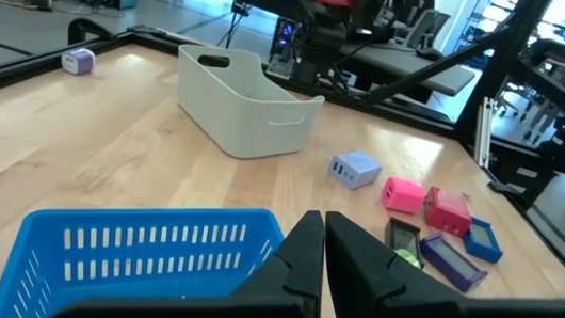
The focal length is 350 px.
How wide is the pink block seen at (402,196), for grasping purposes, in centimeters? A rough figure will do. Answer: 5 centimeters
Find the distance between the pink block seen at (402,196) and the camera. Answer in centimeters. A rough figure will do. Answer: 42 centimeters
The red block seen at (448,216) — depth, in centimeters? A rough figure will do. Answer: 41 centimeters
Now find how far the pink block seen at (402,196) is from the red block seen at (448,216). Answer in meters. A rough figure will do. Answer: 0.06 meters
